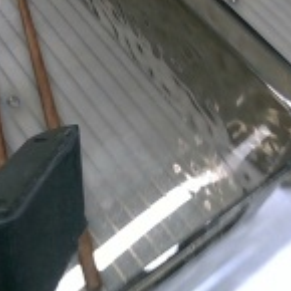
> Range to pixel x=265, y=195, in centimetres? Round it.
16 centimetres.
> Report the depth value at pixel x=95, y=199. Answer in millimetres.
225 millimetres.
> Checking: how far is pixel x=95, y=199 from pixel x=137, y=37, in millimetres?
96 millimetres.
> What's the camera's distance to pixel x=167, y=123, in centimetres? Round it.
25 centimetres.
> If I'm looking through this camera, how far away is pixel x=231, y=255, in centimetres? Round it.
22 centimetres.
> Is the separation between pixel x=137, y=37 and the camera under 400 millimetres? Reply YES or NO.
YES.
